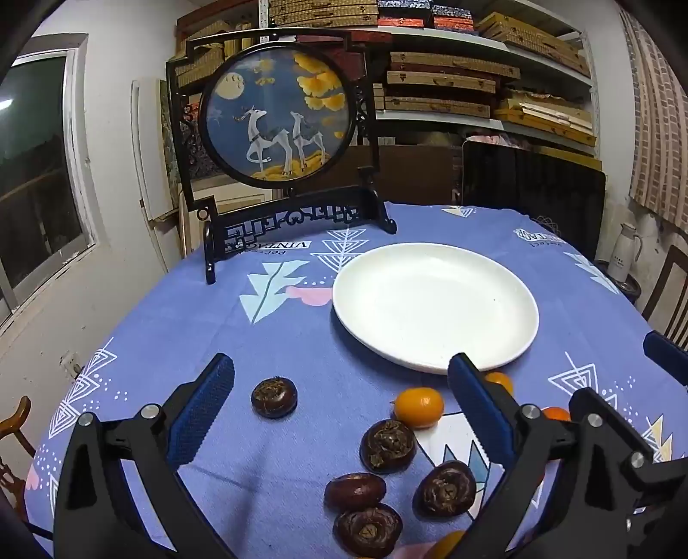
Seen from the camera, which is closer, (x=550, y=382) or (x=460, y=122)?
(x=550, y=382)

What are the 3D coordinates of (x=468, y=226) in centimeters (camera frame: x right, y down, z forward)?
(29.3, -12.8, 54.7)

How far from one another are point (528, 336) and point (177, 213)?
168.2cm

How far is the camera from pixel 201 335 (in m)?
0.305

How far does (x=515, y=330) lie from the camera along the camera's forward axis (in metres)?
0.254

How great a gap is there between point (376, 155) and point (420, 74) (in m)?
0.822

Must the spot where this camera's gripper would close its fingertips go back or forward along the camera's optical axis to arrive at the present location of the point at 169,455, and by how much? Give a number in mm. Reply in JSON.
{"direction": "back", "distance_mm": 79}

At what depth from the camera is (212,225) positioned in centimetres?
44.9

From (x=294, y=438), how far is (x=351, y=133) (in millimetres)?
526

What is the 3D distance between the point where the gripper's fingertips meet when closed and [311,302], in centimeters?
22.4

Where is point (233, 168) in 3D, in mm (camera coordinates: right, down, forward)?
(-195, -209, 424)

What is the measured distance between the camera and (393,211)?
25.86 inches

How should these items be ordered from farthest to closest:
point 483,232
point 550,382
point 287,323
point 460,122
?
point 460,122 → point 483,232 → point 287,323 → point 550,382

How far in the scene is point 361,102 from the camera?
0.461 metres

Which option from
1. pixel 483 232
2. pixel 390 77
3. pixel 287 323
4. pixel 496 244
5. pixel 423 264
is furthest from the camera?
pixel 390 77

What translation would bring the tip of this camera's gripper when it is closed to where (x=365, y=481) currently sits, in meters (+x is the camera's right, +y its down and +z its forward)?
(0.016, 0.090, 0.001)

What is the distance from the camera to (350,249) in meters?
0.487

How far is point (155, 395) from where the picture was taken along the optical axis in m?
0.217

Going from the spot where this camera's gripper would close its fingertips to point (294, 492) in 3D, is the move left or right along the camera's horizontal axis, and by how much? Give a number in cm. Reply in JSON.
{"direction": "left", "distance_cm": 3.4}

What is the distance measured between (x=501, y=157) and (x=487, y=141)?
5.67 inches

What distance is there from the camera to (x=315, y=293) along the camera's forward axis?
0.369m

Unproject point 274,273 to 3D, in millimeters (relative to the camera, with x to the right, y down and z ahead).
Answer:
(-108, -16, 426)

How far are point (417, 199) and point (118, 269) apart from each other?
1.505 metres

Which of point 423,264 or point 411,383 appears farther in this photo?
point 423,264

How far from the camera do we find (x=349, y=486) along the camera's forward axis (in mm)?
128

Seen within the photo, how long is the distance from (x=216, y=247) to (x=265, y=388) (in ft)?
1.160
